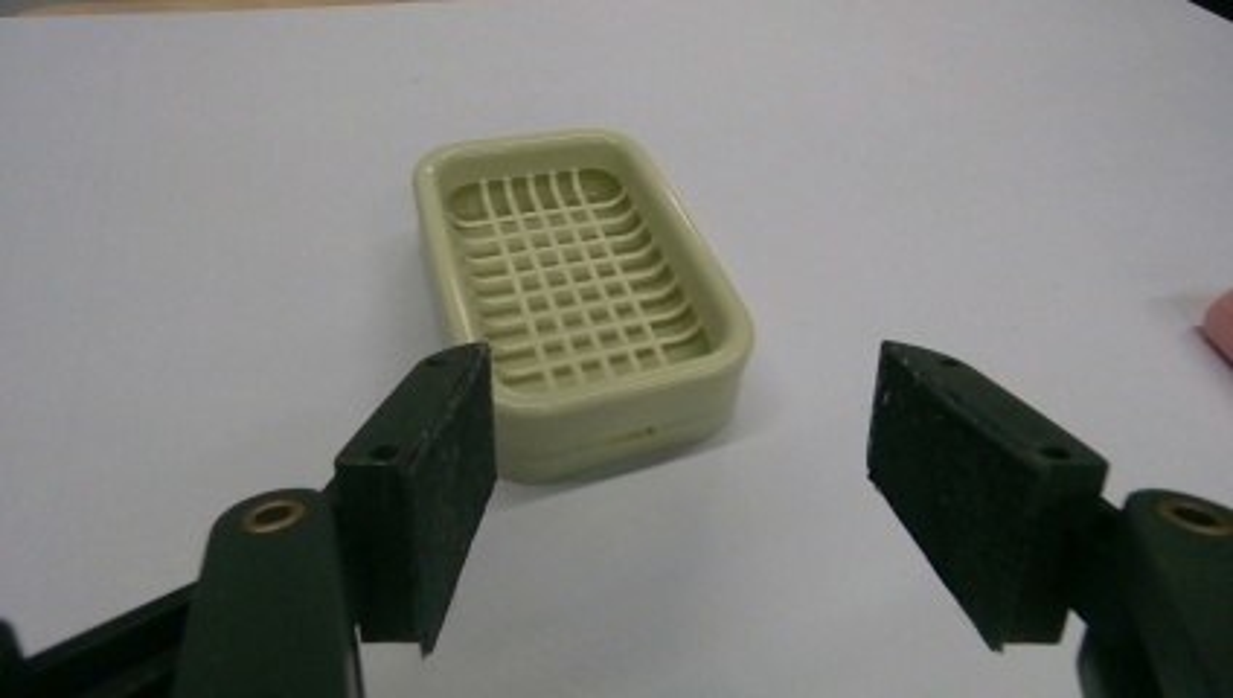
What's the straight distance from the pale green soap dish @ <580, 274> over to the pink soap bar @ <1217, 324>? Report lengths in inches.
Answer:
Roughly 9.4 inches in a straight line.
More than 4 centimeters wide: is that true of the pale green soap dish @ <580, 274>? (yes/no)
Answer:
Yes.
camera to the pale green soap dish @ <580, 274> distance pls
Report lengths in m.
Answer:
About 0.214 meters from the camera.
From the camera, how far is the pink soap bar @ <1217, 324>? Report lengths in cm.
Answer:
Roughly 23.5 centimeters.
